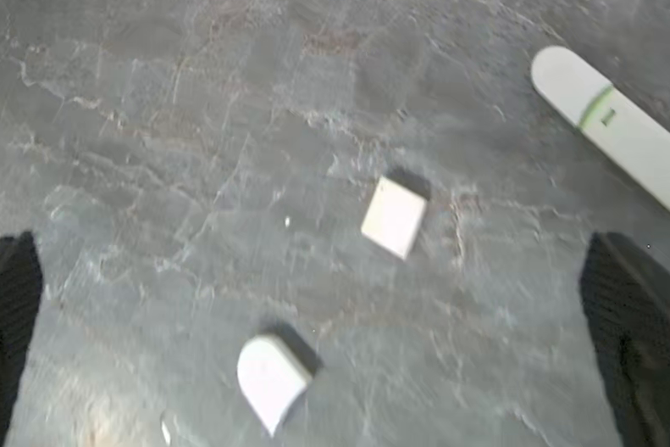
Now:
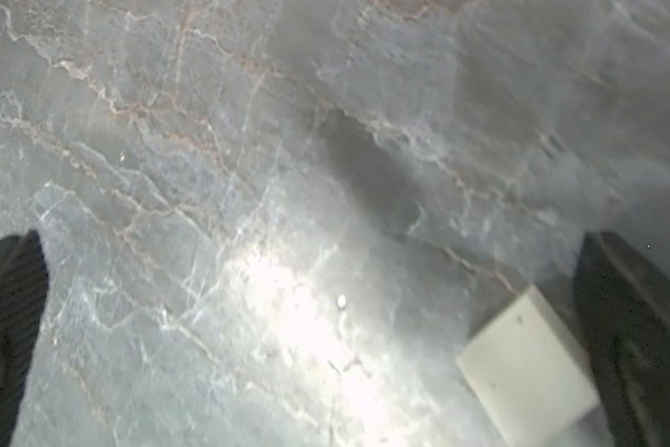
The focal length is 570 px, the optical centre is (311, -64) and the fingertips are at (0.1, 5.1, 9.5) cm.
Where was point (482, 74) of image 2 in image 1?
[368, 81]
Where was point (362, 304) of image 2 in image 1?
[300, 220]
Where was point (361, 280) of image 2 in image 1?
[299, 206]
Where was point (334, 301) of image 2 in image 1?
[282, 222]
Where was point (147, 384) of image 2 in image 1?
[144, 311]
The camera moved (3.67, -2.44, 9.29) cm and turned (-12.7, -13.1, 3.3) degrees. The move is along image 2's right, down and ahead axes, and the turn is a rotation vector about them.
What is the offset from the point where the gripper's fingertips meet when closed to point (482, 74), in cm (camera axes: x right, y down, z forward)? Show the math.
In image 1: (368, 81)
Lens distortion: small
Corrected for the turn = (368, 81) rotated by (12.7, 13.1, -3.3) degrees = (507, -52)
Shift in y = -52 - 74 = -126 px
Pixels from centre = -52 - (-64) = 12 px
Depth = (focal length · move down - pixels from centre · move ahead) / shift = (570 · (-2.44) - 12 · 9.29) / (-126) = (-1390.8 - 111.48) / (-126) = -1502.28 / (-126) = 11.9 cm
Right of the camera ≈ 3.6 cm
Down from the camera ≈ 2.7 cm
Offset = (right, down, depth) - fingertips = (3.6, 2.7, 11.9) - (0.1, 5.1, 9.5) = (3.5, -2.4, 2.4) cm
Between the fingers? no
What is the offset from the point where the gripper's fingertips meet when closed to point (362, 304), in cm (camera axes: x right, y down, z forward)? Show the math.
In image 1: (300, 220)
Lens distortion: small
Corrected for the turn = (300, 220) rotated by (12.7, 13.1, -3.3) degrees = (440, 77)
Shift in y = 77 - 304 = -227 px
Pixels from centre = 77 - (-64) = 141 px
Depth = (focal length · move down - pixels from centre · move ahead) / shift = (570 · (-2.44) - 141 · 9.29) / (-227) = (-1390.8 - 1309.89) / (-227) = -2700.69 / (-227) = 11.9 cm
Right of the camera ≈ 1.1 cm
Down from the camera ≈ 7.2 cm
Offset = (right, down, depth) - fingertips = (1.1, 7.2, 11.9) - (0.1, 5.1, 9.5) = (1.0, 2.1, 2.4) cm
Between the fingers? no
